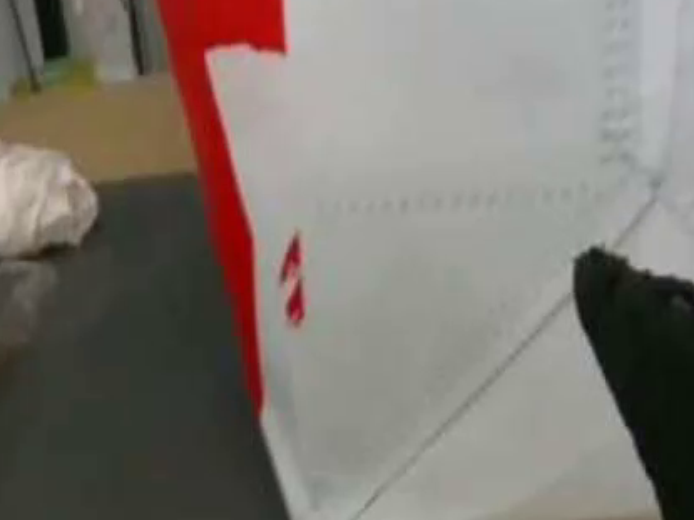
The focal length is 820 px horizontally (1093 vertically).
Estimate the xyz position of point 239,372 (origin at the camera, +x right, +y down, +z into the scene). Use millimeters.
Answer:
(-53, 41, 391)

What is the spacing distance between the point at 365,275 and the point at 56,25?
138.8cm

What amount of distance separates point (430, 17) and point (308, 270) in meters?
0.07

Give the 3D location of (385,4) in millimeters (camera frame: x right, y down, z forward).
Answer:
(10, -55, 240)

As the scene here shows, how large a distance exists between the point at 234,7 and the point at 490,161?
0.09m

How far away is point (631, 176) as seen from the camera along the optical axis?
0.813 feet

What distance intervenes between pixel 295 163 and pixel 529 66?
7.0cm

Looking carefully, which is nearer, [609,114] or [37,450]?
[609,114]

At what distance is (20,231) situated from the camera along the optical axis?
479 mm

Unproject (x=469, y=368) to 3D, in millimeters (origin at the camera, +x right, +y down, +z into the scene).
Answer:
(37, 26, 264)

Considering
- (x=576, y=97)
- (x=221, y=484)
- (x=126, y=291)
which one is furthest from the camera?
(x=126, y=291)

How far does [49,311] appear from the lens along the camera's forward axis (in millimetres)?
443

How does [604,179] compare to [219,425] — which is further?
[219,425]

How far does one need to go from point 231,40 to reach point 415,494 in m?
0.13

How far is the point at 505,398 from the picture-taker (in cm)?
26.7

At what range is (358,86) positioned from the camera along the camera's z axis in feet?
0.81

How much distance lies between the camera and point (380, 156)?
249 millimetres

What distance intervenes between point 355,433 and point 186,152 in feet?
1.25

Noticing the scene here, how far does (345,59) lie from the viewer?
0.800 feet

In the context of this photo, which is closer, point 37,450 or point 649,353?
point 649,353

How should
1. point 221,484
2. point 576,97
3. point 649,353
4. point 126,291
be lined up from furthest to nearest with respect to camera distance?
point 126,291
point 221,484
point 576,97
point 649,353

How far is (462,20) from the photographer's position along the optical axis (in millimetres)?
240

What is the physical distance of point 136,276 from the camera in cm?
47.2
